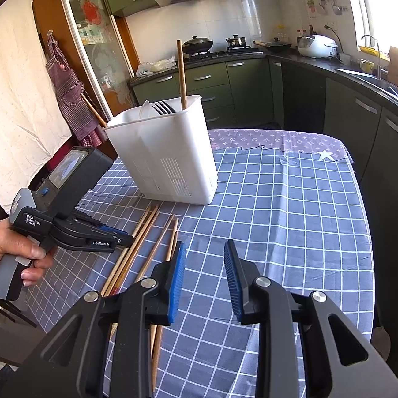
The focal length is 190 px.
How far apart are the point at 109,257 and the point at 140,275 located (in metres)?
0.077

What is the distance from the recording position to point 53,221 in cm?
13.3

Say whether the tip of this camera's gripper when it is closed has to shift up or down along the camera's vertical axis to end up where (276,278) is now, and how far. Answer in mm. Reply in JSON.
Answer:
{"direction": "down", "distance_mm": 55}

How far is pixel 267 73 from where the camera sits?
54.48 inches

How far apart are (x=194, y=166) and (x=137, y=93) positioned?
1.698m

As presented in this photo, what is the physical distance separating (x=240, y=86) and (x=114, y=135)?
65.66 inches

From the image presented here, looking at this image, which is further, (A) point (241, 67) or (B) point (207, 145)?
(A) point (241, 67)

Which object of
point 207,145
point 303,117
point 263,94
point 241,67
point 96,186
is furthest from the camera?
point 263,94

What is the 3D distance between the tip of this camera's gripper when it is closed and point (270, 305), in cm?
7.1

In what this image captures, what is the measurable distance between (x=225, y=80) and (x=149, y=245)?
168.6cm

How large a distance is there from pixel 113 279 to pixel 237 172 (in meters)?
0.278

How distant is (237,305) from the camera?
0.238ft

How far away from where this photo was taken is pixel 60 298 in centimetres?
23.4

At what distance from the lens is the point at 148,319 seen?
0.062 metres

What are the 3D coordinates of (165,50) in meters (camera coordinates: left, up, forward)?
(0.390, 1.675, 1.601)

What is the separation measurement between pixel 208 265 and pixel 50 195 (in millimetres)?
201

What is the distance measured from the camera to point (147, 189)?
0.324 metres

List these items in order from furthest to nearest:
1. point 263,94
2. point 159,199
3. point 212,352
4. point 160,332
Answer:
point 263,94 > point 159,199 > point 160,332 > point 212,352

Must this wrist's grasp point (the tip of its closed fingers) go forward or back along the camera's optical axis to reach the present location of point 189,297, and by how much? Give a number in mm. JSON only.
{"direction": "forward", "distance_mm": 79}

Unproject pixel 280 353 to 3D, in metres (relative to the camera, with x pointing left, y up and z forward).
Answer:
(-0.025, -0.048, 0.040)

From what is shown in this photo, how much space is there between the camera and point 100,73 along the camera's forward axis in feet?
3.333

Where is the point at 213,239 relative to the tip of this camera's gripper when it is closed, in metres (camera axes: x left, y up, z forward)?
(-0.017, -0.017, 0.128)

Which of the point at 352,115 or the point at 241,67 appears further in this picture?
the point at 241,67

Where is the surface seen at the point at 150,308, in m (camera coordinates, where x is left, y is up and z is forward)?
(0.019, -0.044, 0.064)

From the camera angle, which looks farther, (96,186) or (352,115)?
(352,115)

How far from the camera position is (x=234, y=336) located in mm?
162

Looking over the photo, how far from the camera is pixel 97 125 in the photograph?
117.3 centimetres
